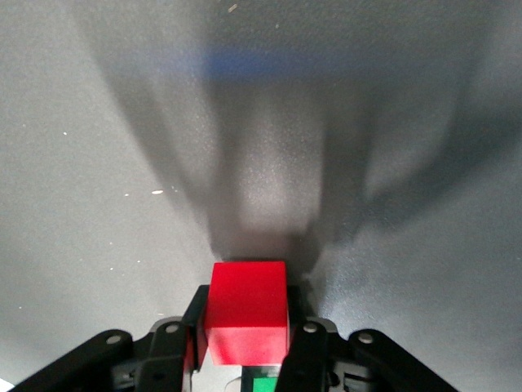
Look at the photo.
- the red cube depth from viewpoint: 5.1 in
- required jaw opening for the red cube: 1.3 in
